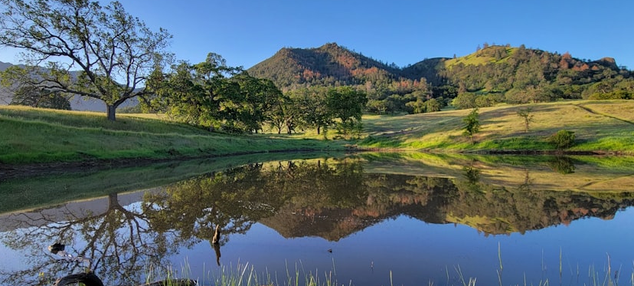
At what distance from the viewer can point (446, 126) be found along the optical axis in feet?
216

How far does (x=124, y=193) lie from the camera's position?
14.3 metres

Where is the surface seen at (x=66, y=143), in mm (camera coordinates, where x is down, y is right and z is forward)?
(64, -20437, 25280)

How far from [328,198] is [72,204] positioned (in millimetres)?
10029

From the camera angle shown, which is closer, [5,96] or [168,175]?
[168,175]

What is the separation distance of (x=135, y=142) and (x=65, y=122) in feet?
36.7

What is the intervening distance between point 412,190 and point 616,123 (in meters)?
56.1

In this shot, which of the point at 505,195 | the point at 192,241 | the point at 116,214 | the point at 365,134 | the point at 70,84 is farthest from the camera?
the point at 365,134

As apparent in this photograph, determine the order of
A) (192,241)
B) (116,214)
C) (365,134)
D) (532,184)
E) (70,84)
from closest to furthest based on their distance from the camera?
(192,241)
(116,214)
(532,184)
(70,84)
(365,134)

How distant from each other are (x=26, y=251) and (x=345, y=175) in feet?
59.0

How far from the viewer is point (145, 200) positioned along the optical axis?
12976 mm

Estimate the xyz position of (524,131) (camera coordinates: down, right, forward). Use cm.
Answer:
(-180, 3298, 5433)

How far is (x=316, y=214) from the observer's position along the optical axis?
11405mm

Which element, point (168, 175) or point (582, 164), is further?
point (582, 164)

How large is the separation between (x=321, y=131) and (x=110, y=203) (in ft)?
220

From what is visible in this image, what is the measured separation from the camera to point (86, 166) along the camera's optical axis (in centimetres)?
2381

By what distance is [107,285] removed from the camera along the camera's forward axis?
17.5 feet

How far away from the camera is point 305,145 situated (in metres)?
60.5

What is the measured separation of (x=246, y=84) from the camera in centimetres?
6465

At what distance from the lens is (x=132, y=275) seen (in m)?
5.84

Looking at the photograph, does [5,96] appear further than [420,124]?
No

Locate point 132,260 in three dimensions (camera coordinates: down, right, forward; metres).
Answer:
(2.48, -3.92, 6.60)

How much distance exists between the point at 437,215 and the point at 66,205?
13580mm
